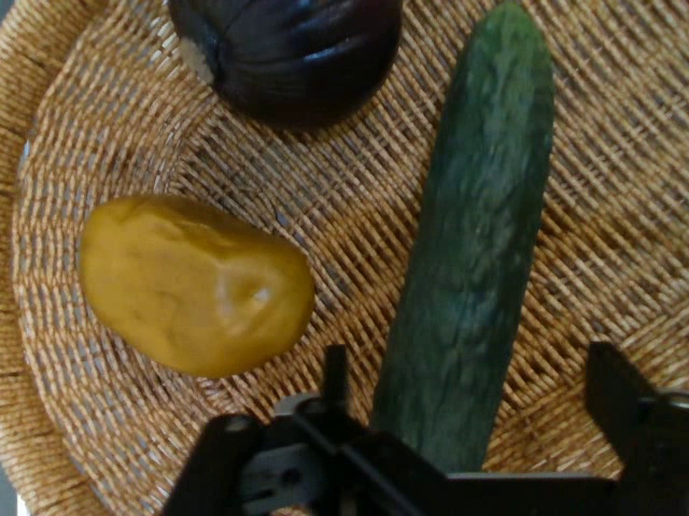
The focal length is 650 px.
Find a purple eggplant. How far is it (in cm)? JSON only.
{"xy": [284, 54], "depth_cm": 19.7}
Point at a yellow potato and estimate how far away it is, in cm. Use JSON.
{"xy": [195, 285], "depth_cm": 22.9}
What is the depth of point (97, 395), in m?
0.270
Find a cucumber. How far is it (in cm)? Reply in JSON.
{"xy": [475, 258], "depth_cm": 19.6}
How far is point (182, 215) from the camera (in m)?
0.239
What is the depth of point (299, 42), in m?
0.195
